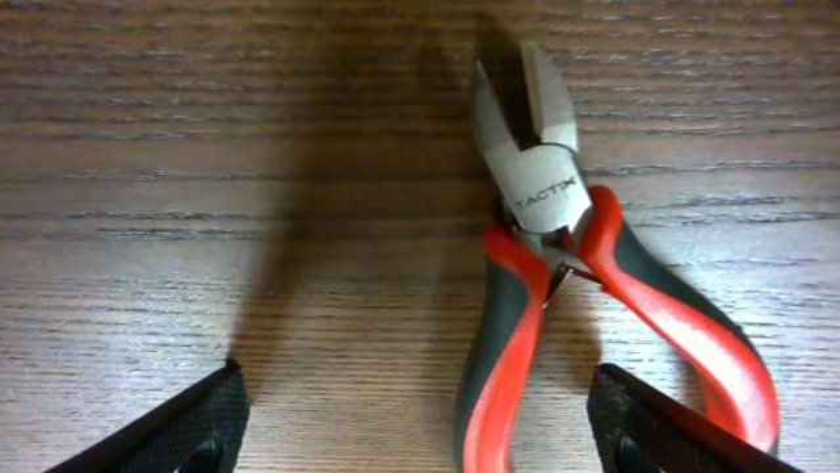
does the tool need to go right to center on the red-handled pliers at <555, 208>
Yes.
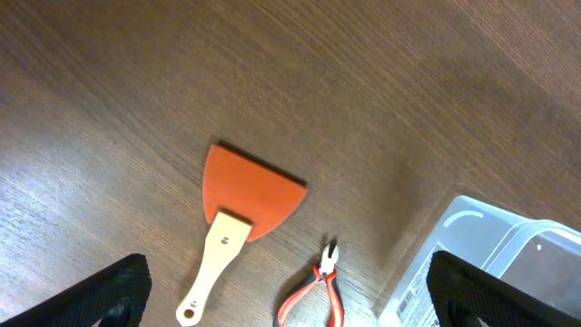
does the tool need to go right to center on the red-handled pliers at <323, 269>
Yes.
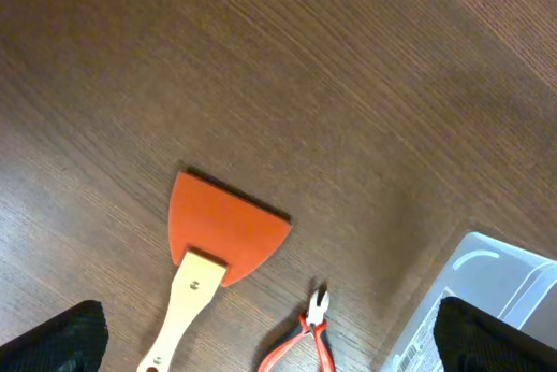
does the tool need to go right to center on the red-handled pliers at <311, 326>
Yes.
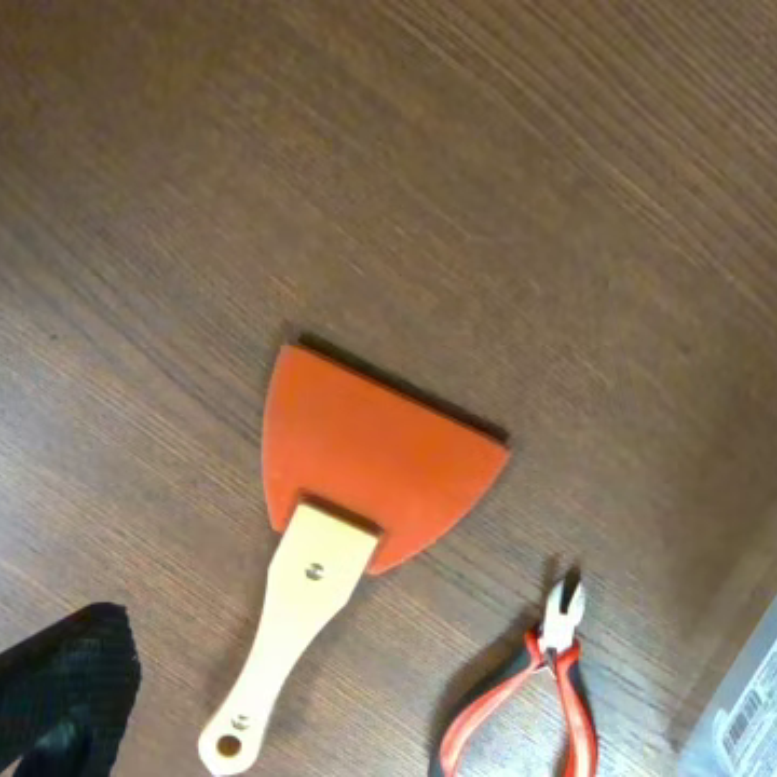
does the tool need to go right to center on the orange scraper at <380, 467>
No.
